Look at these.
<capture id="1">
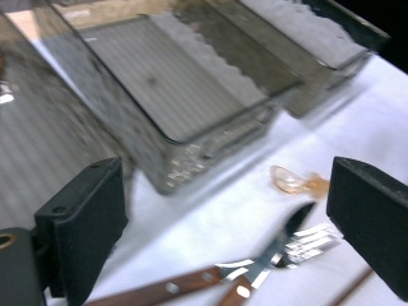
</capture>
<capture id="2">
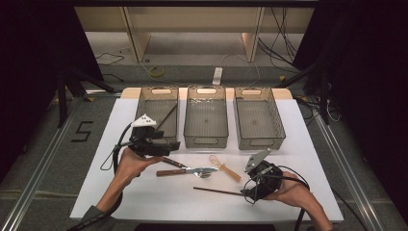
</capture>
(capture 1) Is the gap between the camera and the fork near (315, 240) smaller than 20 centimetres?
No.
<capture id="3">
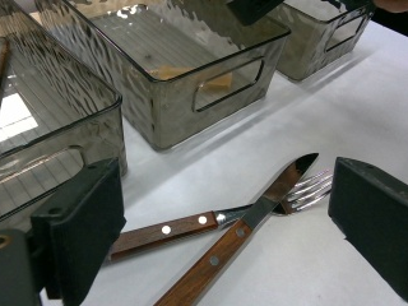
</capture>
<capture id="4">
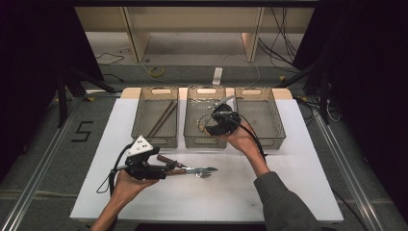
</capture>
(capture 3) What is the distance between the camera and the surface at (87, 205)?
7.2 centimetres.
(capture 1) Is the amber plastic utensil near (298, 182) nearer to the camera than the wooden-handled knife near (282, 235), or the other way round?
The wooden-handled knife.
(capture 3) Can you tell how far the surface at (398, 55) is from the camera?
41.0 centimetres.
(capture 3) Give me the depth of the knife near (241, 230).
19.4 centimetres.
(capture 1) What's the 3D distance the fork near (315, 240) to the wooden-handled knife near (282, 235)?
3.6 centimetres.
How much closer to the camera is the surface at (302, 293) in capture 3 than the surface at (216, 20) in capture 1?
12.2 centimetres.
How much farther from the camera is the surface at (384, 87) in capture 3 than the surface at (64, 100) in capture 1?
14.4 centimetres.
